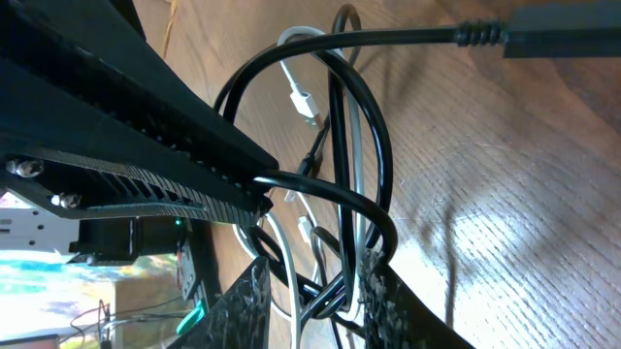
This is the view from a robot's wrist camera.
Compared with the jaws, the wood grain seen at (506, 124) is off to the right.
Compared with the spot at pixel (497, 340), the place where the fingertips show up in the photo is higher.
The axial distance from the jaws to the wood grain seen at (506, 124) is 7.2 centimeters.
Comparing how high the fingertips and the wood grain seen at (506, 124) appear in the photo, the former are lower.
